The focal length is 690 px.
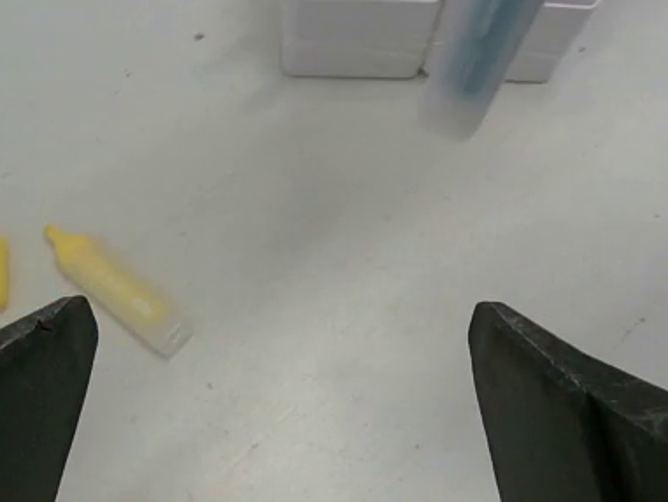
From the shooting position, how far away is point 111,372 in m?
0.354

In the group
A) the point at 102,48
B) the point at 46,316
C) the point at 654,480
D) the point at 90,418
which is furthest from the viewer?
the point at 102,48

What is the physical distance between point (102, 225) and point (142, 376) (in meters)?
0.094

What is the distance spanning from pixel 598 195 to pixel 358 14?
18.6 cm

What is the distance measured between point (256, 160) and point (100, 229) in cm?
10.1

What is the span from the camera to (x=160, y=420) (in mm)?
346

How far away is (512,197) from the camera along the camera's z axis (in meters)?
0.428

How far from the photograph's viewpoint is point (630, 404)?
9.0 cm

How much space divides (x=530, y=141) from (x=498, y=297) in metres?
0.115

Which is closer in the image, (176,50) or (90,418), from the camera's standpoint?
(90,418)

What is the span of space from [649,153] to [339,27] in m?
0.219

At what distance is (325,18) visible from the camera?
0.404m

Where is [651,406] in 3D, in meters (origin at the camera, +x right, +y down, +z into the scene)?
(0.040, 0.020, 0.089)

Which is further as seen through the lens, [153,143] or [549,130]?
[549,130]

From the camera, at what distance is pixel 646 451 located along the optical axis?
75 mm

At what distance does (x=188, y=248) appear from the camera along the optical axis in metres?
0.390

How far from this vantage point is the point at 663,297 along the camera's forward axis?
0.408 metres

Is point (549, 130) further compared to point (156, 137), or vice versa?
point (549, 130)

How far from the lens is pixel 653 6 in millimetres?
518

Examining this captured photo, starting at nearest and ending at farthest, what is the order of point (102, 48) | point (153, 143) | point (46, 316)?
point (46, 316)
point (153, 143)
point (102, 48)

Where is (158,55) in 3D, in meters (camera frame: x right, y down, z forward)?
(-0.116, -0.130, 0.449)

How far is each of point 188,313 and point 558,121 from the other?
0.888 feet

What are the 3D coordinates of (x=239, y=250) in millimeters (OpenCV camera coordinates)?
(-54, -1, 393)
